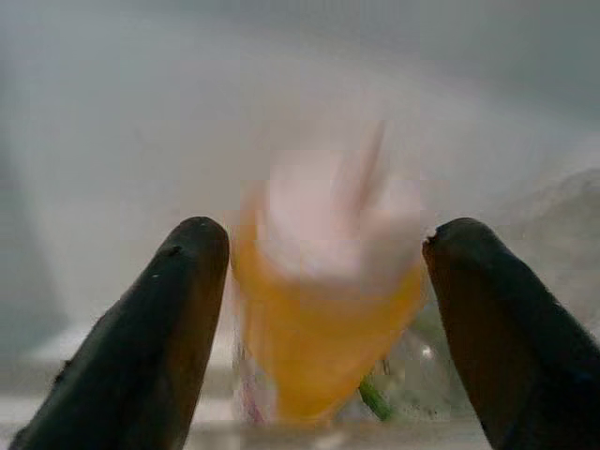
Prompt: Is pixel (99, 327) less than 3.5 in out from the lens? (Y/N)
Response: Y.

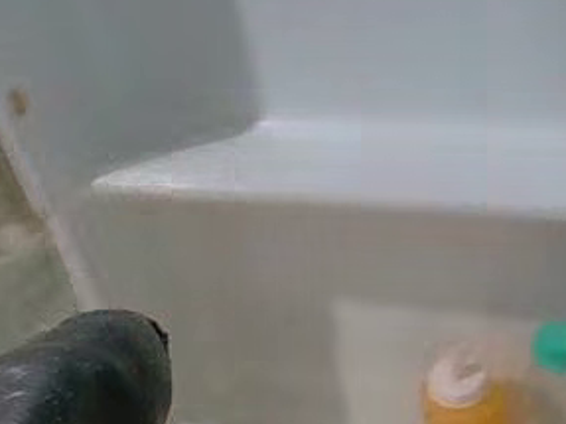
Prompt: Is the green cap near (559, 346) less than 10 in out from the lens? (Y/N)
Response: N.

